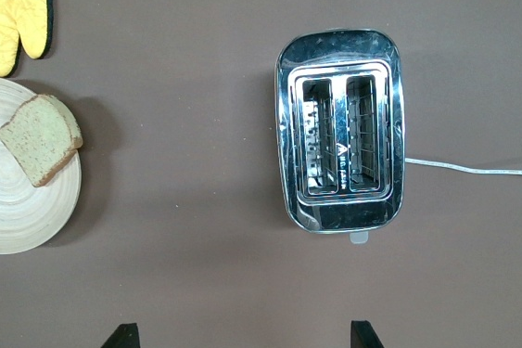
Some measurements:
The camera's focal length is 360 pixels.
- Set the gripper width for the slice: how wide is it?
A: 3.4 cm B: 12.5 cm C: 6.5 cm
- B
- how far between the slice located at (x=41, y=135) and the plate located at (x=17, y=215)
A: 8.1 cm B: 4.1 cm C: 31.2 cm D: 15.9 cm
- D
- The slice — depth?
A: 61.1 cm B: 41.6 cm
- A
